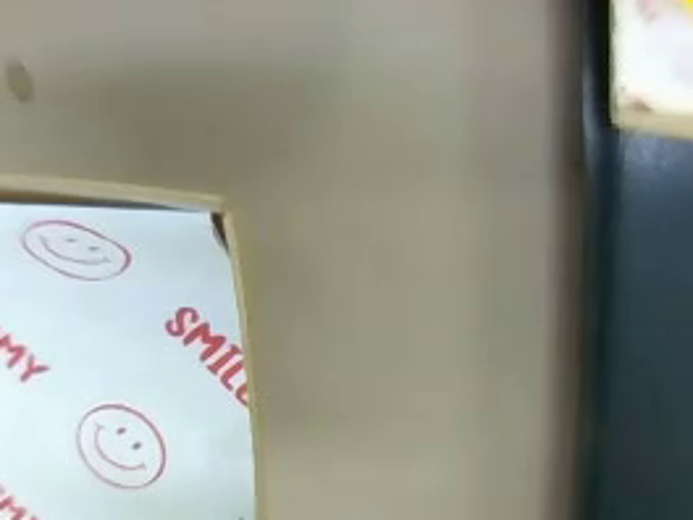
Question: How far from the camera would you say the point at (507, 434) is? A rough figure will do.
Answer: 41 centimetres.

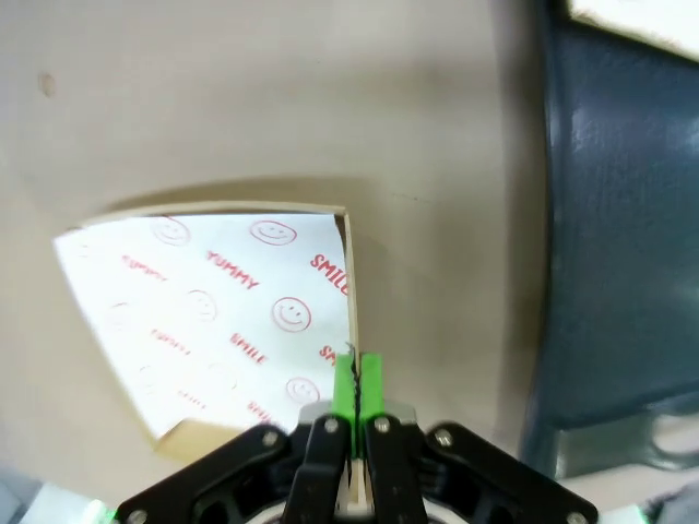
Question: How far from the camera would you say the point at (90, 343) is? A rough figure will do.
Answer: 21 centimetres.

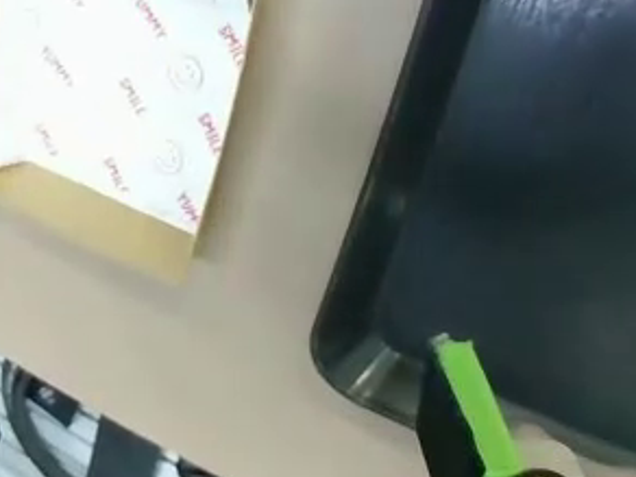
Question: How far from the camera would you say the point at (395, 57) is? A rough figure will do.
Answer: 33 centimetres.

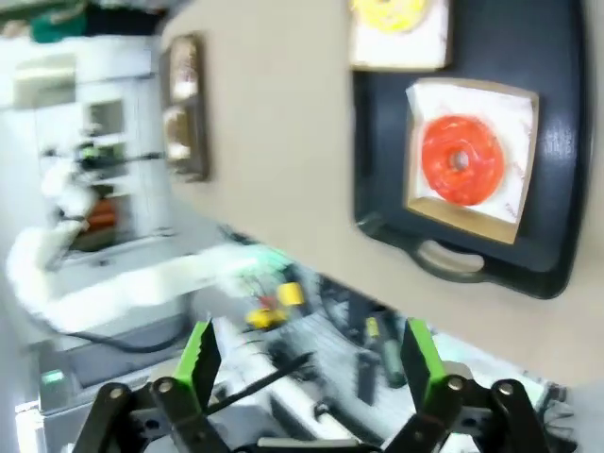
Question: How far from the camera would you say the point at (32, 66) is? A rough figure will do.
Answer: 273 centimetres.

